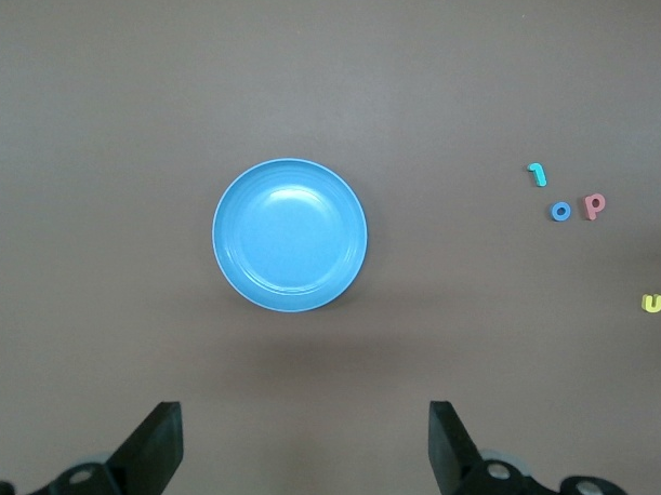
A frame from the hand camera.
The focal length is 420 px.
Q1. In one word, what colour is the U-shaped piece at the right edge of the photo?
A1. Yellow

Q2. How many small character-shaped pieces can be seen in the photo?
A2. There are four small character-shaped pieces.

Q3. Looking at this photo, what's the depth of the medium-blue round plate at x=290, y=233? Round it.
A3. 55 centimetres

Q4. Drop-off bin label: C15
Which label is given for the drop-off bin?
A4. The drop-off bin label is C15.

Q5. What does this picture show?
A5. A blue plate and a few small colourful character-shaped pieces lie on a plain grey-brown surface, with two dark gripper fingers at the bottom edge.

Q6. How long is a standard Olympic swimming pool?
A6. 50 metres

